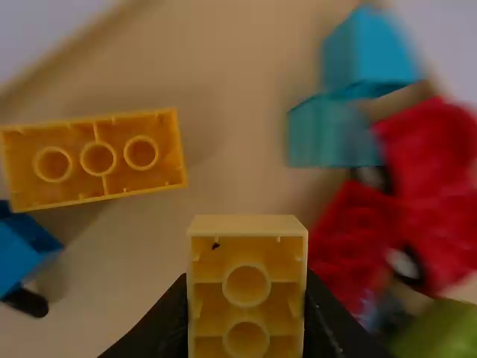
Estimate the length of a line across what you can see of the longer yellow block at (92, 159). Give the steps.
Physical size ≈ 3.3 cm
Opposite edges: (88, 119), (97, 201)
Size in the image = √((97 − 88)² + (201 − 119)²) = 82 px
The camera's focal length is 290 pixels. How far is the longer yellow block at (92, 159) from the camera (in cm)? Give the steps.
Distance from the camera = focal length × physical size / size in the image = 290 × 3.3 / 82 = 11.7 cm
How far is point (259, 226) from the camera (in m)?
0.083
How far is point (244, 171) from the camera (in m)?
0.153
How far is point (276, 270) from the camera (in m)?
0.079
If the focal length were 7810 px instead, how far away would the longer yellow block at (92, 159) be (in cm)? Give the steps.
Distance from the camera = focal length × physical size / size in the image = 7810 × 3.3 / 82 = 314.3 cm
